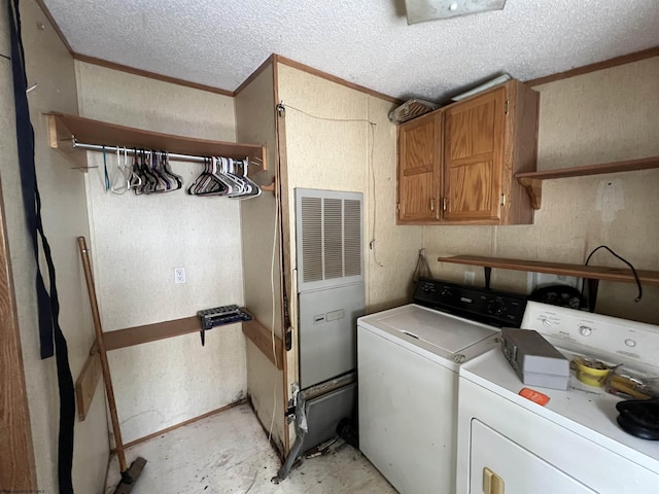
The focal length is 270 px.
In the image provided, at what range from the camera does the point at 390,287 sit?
2.13 m

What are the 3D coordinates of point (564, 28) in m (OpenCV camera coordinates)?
(1.05, -0.98, 1.22)

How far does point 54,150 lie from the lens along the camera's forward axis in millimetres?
1186

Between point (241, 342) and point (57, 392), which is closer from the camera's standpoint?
point (57, 392)

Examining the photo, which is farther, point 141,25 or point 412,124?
point 412,124

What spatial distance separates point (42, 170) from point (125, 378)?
1.43 metres

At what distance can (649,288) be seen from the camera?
1348 mm

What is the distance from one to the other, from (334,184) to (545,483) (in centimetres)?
160

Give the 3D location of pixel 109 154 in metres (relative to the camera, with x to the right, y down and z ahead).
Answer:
(-1.36, -0.57, 1.69)

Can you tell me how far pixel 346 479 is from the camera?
1.65m

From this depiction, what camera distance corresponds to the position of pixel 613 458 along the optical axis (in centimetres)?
75

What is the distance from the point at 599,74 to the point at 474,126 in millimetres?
655

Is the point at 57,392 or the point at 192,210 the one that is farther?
the point at 192,210

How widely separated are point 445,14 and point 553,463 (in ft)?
5.36

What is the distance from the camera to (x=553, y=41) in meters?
1.31

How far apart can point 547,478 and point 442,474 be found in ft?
1.81

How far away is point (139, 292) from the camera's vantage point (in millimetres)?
1836

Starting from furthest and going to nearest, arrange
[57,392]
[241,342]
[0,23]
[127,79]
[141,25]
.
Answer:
[241,342]
[127,79]
[141,25]
[57,392]
[0,23]

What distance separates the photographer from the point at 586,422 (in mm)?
813

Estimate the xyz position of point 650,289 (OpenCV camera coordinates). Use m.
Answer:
(1.58, 0.21, 1.35)

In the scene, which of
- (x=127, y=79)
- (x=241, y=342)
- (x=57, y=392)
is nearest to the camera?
(x=57, y=392)

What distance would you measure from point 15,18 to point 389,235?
1.99 m

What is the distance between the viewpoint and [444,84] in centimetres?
176
